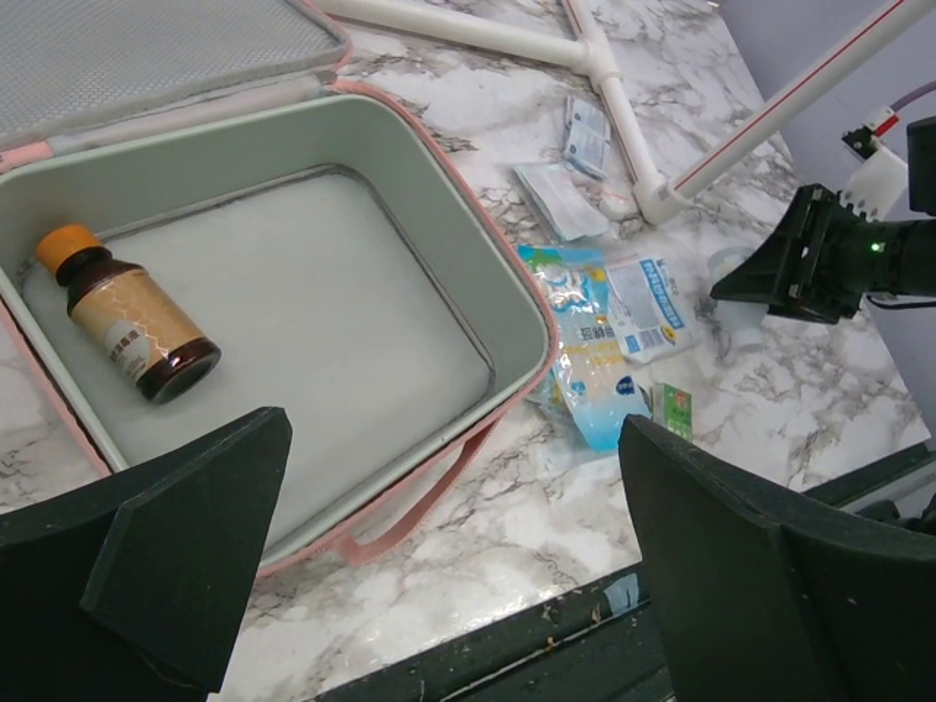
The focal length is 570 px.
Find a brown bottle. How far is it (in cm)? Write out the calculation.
Position in the image: (151, 340)
Endpoints: (51, 233), (193, 384)
Apparent size = √((193 − 51)² + (384 − 233)²) = 207 px
Physical size ≈ 10.3 cm
Distance = focal length × physical size ÷ apparent size = 570 × 10.3 ÷ 207 = 28.4 cm
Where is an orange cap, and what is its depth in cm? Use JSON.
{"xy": [69, 240], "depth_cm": 29.2}
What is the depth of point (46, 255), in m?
0.29
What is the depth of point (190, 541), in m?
0.10
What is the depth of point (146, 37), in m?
0.33
